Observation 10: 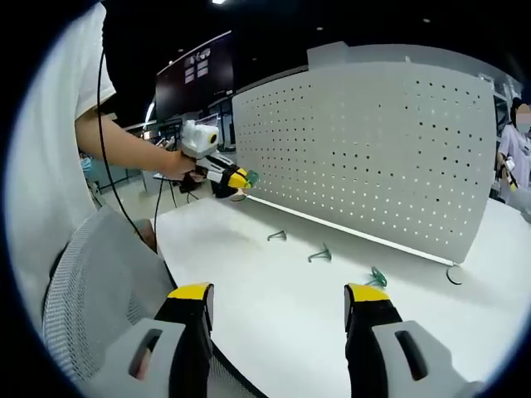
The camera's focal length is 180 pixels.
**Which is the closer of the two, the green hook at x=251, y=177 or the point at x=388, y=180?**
Looks like the point at x=388, y=180.

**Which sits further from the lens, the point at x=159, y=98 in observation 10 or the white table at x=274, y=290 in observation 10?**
The point at x=159, y=98 in observation 10 sits farther back.

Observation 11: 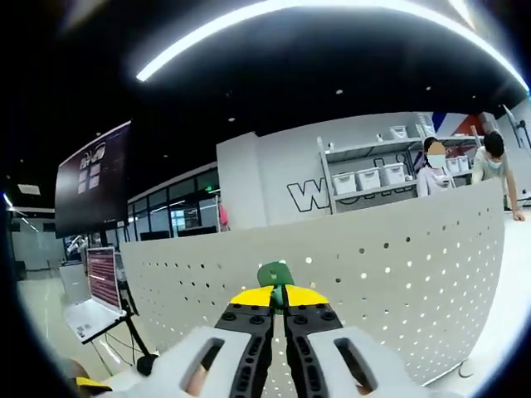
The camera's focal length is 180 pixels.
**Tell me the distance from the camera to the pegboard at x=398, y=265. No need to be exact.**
0.13 m or so.

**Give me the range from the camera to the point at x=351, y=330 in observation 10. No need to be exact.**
0.06 m, roughly.

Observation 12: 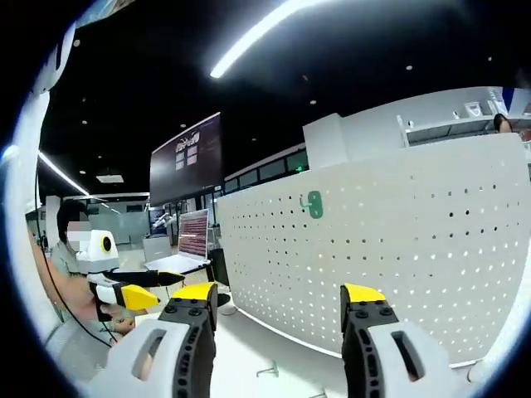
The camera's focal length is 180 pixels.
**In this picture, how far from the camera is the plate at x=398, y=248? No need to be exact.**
Close to 0.18 m.

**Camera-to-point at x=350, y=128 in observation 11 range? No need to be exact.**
Roughly 2.50 m from the viewpoint.

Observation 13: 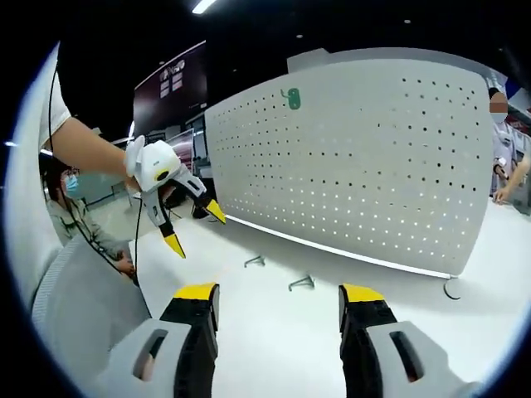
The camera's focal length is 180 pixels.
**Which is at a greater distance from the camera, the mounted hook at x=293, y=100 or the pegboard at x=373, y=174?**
The mounted hook.

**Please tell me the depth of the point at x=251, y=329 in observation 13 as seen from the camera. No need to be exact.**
Roughly 0.20 m from the viewpoint.

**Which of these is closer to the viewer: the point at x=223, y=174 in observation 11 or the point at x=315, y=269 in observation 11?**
That's the point at x=315, y=269 in observation 11.

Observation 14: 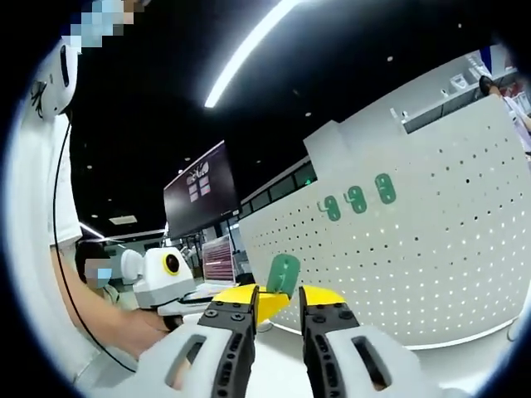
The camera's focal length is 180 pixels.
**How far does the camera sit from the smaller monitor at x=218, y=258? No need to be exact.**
It's about 0.85 m away.

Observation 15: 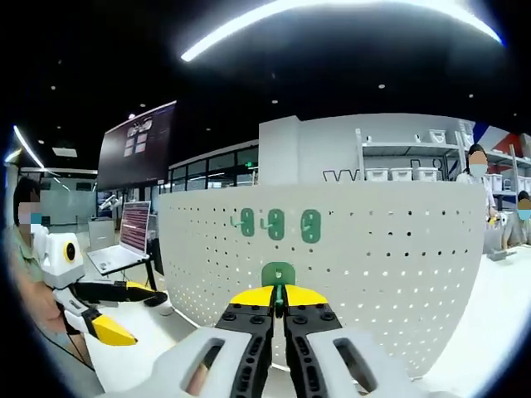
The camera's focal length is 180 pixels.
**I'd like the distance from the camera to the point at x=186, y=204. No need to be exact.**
0.35 m.

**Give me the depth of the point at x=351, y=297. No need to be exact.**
The point at x=351, y=297 sits about 0.20 m away.

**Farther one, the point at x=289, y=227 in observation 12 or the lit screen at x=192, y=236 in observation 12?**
The lit screen at x=192, y=236 in observation 12, by depth.

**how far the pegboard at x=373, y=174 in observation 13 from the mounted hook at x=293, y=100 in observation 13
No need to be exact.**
I'd say 0.20 m.

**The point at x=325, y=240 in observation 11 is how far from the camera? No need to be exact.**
0.16 m or so.

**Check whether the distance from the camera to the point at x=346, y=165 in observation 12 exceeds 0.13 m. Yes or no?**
Yes.

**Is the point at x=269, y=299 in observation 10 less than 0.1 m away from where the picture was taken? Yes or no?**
No.

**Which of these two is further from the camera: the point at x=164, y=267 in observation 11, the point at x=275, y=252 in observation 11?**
I'd go with the point at x=164, y=267 in observation 11.

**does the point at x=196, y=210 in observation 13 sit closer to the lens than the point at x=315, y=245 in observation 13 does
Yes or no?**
No.

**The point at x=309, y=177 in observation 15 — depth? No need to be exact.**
About 2.79 m.

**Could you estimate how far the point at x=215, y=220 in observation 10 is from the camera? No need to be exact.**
0.50 m from the camera.

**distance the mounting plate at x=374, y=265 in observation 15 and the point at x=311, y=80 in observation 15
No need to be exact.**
It comes to 2.48 m.

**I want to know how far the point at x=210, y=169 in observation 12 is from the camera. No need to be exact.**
I'd estimate 0.66 m.

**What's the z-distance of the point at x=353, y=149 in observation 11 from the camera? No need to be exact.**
Depth: 2.00 m.

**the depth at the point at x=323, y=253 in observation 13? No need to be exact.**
Approximately 0.36 m.

